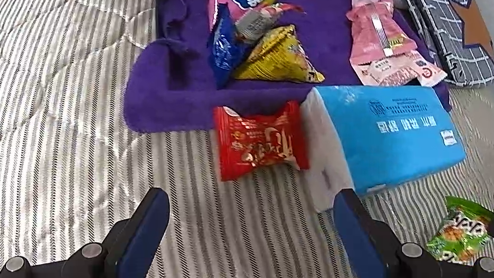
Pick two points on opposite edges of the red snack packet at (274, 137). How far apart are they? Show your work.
Actual size ≈ 6.8 cm
Edges: (218, 144), (305, 134)
Apparent size = √((305 − 218)² + (144 − 134)²) = 88 px
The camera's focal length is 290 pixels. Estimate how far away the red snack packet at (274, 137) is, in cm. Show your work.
Depth = focal length × actual size / apparent size = 290 × 6.8 / 88 = 22.4 cm
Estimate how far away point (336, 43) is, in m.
0.329
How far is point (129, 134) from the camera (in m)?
0.213
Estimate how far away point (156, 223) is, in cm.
10.0
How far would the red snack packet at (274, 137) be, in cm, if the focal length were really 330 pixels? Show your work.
Depth = focal length × actual size / apparent size = 330 × 6.8 / 88 = 25.5 cm
